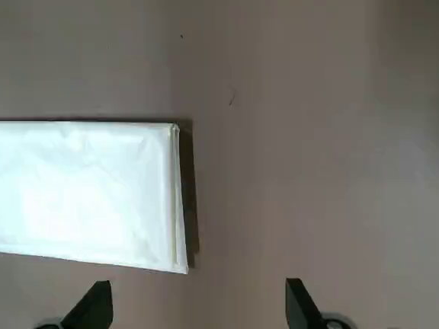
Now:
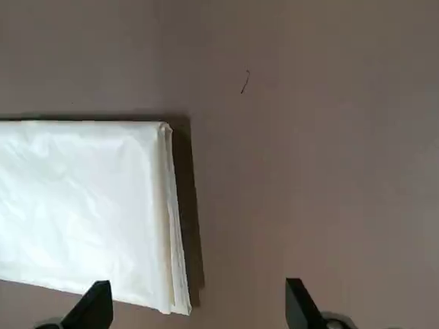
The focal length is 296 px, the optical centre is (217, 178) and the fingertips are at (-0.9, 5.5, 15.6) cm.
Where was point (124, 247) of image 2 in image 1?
[138, 222]
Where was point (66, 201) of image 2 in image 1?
[92, 185]
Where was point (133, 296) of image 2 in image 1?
[143, 261]
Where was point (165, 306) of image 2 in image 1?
[169, 268]
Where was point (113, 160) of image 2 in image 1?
[135, 152]
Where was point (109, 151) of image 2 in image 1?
[131, 146]
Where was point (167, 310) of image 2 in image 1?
[170, 271]
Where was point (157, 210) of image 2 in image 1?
[167, 191]
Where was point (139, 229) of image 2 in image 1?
[151, 206]
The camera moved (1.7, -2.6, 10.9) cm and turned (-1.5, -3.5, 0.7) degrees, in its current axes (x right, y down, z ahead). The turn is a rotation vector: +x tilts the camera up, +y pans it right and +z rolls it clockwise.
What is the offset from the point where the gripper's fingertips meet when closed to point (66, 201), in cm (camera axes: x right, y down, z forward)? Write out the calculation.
Match in image 1: (92, 185)
Lens distortion: small
Corrected for the turn = (92, 185) rotated by (1.5, 3.5, -0.7) degrees = (113, 179)
Disparity in x = 113 - 66 = 47 px
Pixels from centre = 113 - 217 = -104 px
Depth = (focal length · move right - pixels from centre · move ahead) / disparity = (296 · 1.7 - (-104) · 10.9) / 47 = (503.2 - (-1133.6)) / 47 = 1636.8 / 47 = 34.8 cm
Right of the camera = (x - centre x) · depth / focal length = (66 - 217) · 34.8 / 296 = -17.8 cm
Down from the camera = (y - centre y) · depth / focal length = (201 - 178) · 34.8 / 296 = 2.7 cm
From the fingertips = (right, down, depth) - fingertips = (-17.8, 2.7, 34.8) - (-0.9, 5.5, 15.6) = (-16.9, -2.8, 19.2) cm
Is that point where the fingertips would close? no
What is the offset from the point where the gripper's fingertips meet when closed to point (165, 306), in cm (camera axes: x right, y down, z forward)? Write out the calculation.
Match in image 1: (169, 268)
Lens distortion: small
Corrected for the turn = (169, 268) rotated by (1.5, 3.5, -0.7) degrees = (189, 259)
Disparity in y = 259 - 306 = -47 px
Pixels from centre = 259 - 178 = 81 px
Depth = (focal length · move down - pixels from centre · move ahead) / disparity = (296 · (-2.6) - 81 · 10.9) / (-47) = (-769.6 - 882.9) / (-47) = -1652.5 / (-47) = 35.2 cm
Right of the camera ≈ -6.2 cm
Down from the camera ≈ 15.4 cm
From the fingertips = (right, down, depth) - fingertips = (-6.2, 15.4, 35.2) - (-0.9, 5.5, 15.6) = (-5.3, 9.9, 19.6) cm
Is that point where the fingertips would close? no
